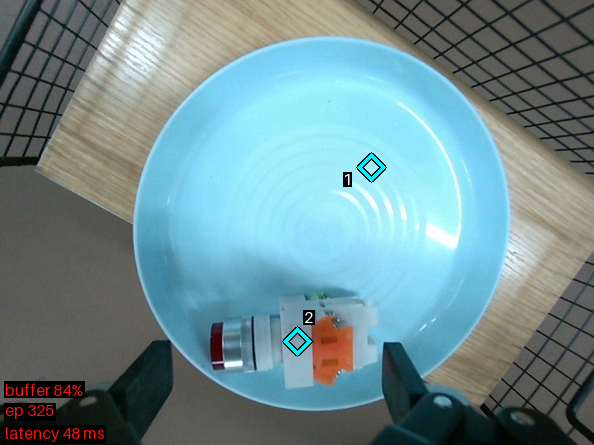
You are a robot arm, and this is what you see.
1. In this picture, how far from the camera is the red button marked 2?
16.9 centimeters
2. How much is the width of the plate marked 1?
18.4 centimeters
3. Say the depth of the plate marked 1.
18.8 centimeters
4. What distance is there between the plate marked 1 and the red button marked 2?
9.5 centimeters
